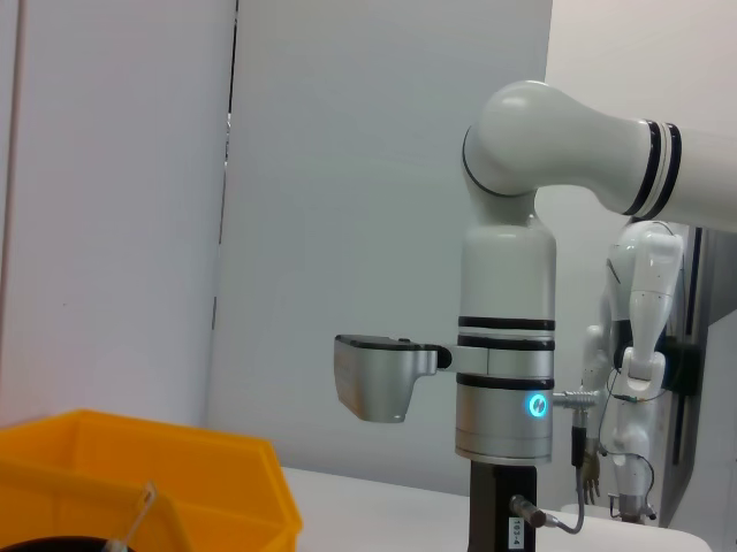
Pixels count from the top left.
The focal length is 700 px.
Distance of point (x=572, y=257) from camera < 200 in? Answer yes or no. Yes.
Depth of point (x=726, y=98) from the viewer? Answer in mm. Approximately 2169 mm.
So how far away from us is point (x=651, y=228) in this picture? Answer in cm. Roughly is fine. Approximately 182 cm.
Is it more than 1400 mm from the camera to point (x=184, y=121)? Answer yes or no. No.
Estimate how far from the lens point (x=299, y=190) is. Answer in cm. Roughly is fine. Approximately 89 cm.
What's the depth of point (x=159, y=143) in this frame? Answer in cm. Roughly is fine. Approximately 75 cm.
